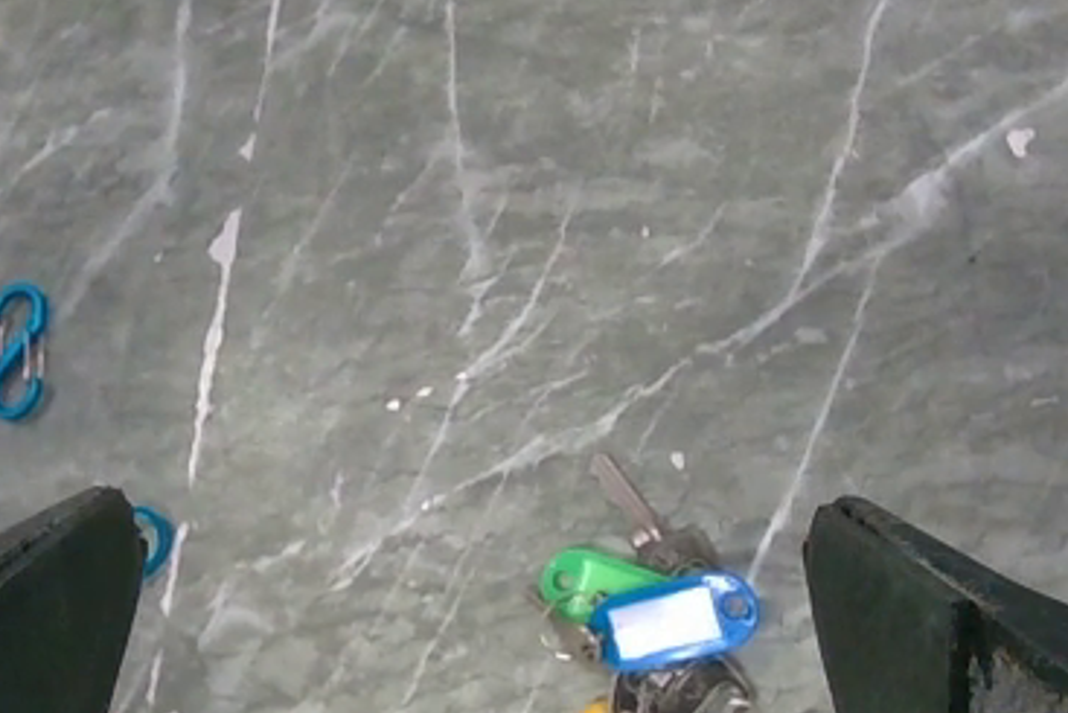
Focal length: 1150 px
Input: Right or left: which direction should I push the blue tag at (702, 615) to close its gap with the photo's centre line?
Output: left
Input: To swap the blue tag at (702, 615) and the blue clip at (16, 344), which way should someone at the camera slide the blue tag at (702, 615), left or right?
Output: left
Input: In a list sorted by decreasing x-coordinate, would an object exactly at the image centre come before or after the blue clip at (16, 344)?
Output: before
